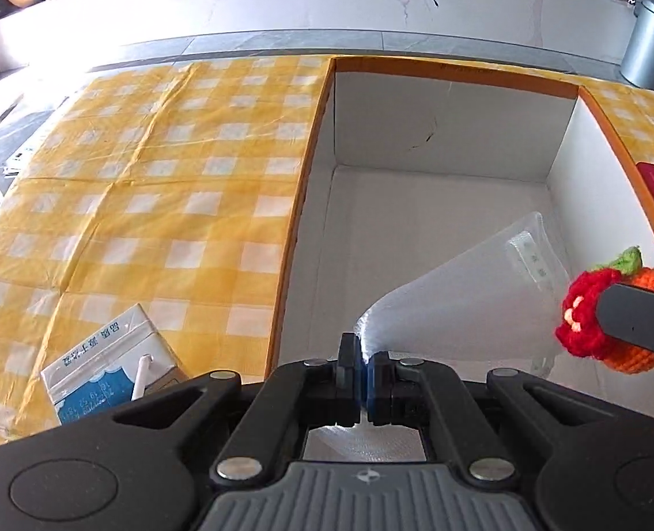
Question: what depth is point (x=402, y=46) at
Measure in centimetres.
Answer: 146.2 cm

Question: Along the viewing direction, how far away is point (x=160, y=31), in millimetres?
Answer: 1578 mm

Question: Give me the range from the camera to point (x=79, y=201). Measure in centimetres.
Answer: 39.2 cm

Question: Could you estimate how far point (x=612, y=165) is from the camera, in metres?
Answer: 0.254 m

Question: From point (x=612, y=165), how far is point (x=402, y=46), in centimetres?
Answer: 142.5 cm

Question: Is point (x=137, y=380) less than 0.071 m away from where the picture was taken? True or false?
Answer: false

